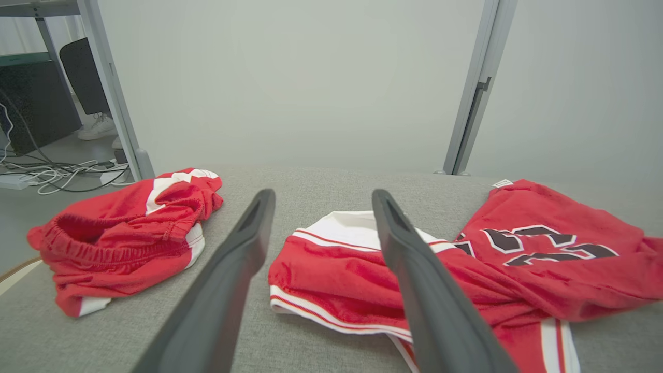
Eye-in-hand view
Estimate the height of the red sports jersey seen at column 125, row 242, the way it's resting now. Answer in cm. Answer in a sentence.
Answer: I'd say 6.6 cm.
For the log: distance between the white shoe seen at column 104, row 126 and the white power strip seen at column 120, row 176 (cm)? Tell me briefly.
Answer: roughly 71.1 cm
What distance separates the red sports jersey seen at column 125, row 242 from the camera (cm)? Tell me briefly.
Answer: Roughly 21.8 cm.
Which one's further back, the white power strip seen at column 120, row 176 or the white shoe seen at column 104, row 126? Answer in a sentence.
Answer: The white shoe sits farther back.
